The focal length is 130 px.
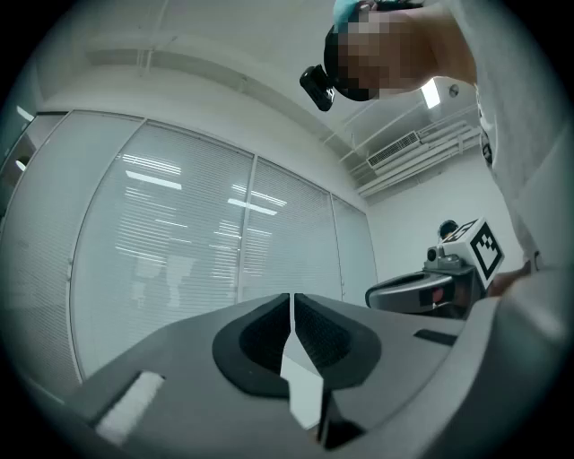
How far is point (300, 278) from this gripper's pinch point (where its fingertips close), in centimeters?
104.0

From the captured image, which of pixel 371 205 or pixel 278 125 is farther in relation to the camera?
pixel 371 205

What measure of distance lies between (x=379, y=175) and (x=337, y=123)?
1.126 m

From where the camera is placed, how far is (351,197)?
2.058 metres

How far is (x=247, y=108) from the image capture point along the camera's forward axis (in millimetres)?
1285

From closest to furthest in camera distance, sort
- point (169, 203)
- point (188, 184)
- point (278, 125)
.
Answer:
point (169, 203) < point (188, 184) < point (278, 125)

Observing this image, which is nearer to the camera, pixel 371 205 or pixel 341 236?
pixel 341 236

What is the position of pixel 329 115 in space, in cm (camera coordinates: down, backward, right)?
(-164.1, -154.6, 60.5)

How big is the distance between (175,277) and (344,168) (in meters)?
2.786

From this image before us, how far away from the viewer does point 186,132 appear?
2.733 feet

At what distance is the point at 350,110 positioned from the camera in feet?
4.726

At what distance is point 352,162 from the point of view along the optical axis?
238.9cm

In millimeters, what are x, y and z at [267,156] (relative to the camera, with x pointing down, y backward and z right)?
(-742, -1260, -197)

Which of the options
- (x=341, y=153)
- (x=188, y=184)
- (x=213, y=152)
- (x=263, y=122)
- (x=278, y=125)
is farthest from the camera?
(x=341, y=153)

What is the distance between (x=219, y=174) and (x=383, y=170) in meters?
2.403

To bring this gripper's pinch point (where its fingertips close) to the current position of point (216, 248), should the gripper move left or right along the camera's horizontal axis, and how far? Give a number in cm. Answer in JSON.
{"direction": "left", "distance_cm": 46.2}

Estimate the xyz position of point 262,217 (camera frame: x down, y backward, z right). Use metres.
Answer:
(-0.098, -1.054, -0.197)

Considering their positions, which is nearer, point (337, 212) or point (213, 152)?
point (213, 152)

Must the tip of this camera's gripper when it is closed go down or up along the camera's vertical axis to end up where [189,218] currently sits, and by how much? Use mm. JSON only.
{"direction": "up", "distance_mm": 127}

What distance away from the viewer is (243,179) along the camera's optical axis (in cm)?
106.3

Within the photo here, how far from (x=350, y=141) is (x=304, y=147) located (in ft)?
2.885

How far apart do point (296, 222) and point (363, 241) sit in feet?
4.270

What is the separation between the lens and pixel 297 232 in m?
1.208

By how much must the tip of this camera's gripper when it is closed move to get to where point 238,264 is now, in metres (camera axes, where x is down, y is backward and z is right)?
(0.181, -0.746, -0.335)

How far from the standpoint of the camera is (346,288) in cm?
137.2

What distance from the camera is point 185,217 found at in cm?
73.6

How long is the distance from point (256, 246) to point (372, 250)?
197.9cm
